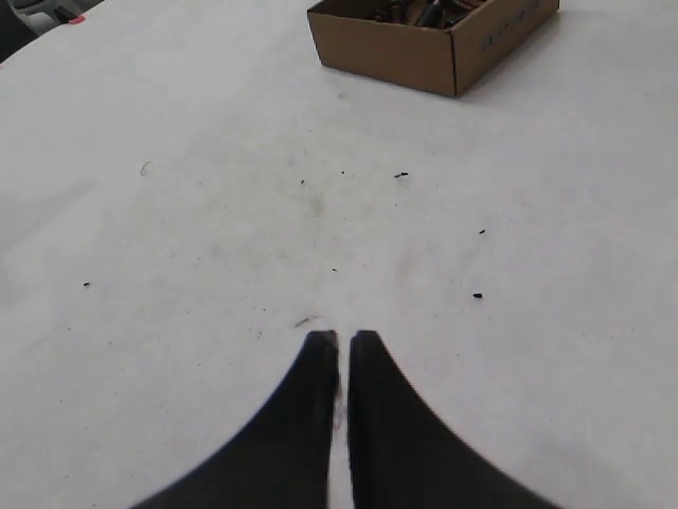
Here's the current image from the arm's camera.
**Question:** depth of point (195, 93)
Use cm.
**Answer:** 51.8 cm

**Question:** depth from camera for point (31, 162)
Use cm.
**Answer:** 49.0 cm

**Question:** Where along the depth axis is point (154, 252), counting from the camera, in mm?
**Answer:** 358 mm

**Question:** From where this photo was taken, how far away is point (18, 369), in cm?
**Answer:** 30.9 cm

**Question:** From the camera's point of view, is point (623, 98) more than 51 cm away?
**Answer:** no

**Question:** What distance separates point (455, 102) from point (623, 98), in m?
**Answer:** 0.115 m

